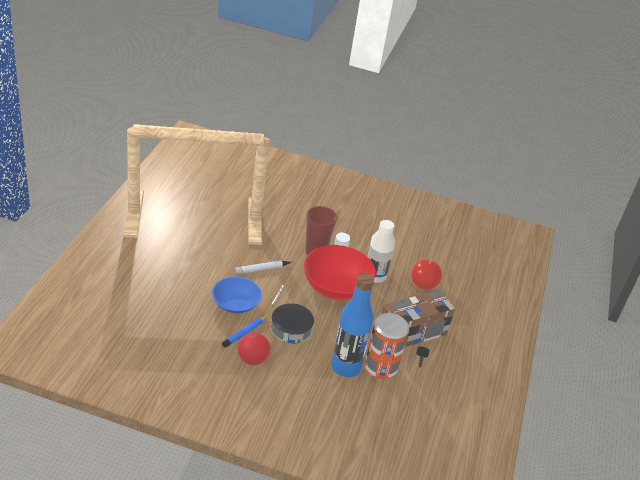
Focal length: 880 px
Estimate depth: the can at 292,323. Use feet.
5.7 feet
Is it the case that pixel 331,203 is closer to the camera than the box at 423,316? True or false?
false
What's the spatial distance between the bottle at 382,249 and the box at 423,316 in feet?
0.6 feet
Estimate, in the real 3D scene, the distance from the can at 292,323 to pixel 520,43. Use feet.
11.8 feet
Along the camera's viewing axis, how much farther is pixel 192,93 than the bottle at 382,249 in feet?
7.2 feet
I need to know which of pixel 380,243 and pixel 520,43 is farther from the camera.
pixel 520,43
